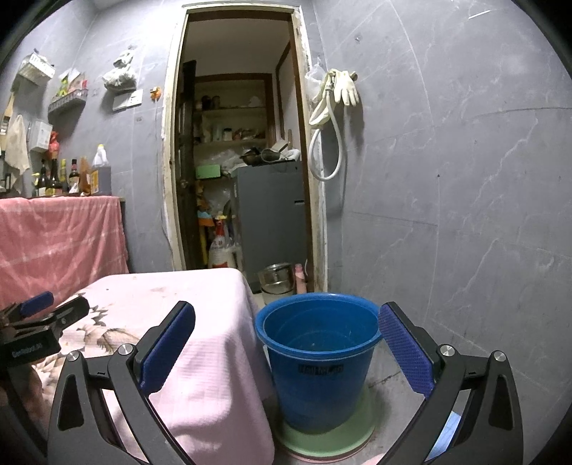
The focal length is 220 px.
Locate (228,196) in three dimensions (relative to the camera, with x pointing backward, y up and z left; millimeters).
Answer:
(-2094, 412, 540)

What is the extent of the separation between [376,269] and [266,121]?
6.414 feet

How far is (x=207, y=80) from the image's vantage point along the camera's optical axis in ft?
5.949

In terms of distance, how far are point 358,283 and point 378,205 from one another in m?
0.403

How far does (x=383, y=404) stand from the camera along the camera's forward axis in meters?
0.433

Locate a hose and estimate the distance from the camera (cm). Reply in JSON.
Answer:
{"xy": [339, 138], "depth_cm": 89.0}

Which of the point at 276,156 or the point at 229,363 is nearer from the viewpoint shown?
the point at 229,363

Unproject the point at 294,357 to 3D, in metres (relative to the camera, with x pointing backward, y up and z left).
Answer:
(-0.306, -0.184, -0.016)

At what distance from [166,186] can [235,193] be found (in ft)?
1.827

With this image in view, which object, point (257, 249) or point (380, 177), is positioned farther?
point (257, 249)

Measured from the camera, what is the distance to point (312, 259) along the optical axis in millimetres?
1176

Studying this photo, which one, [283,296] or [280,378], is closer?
[280,378]

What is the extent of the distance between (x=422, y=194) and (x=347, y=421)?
67.0 cm

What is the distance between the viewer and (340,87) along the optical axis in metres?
0.727

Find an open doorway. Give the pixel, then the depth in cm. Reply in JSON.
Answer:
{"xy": [243, 179], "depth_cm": 131.5}

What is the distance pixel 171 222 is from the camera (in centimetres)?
91.4

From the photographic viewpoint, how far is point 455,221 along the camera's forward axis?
0.460 metres

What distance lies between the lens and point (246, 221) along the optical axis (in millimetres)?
1365

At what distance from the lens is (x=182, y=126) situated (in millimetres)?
1524

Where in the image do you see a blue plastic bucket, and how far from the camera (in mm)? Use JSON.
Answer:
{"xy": [318, 361], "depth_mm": 296}
